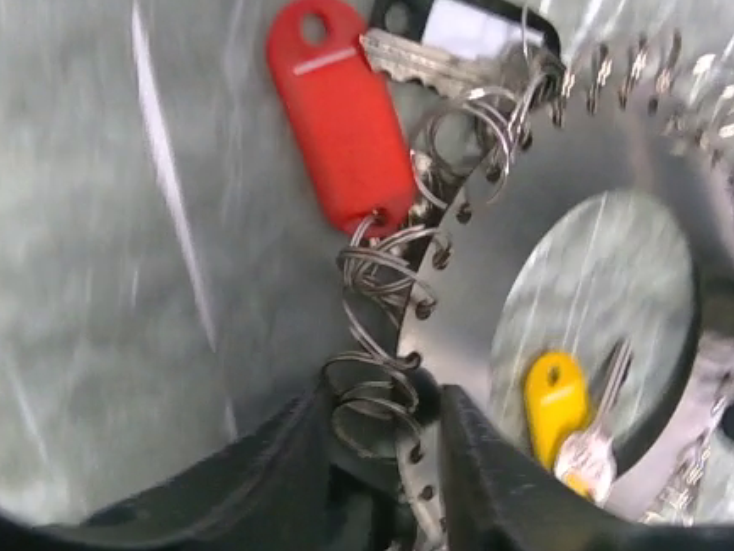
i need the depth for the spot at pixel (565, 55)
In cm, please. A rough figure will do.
The spot at pixel (565, 55) sits about 16 cm away.

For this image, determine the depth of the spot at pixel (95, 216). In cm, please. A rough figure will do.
Roughly 12 cm from the viewpoint.

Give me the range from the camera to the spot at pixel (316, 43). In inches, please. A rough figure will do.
The camera is 5 in from the spot at pixel (316, 43).

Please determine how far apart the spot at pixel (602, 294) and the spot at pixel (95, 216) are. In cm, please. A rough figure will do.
I get 13 cm.

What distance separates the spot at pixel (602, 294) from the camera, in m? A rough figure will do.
The depth is 0.18 m.

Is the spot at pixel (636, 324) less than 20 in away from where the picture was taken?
yes

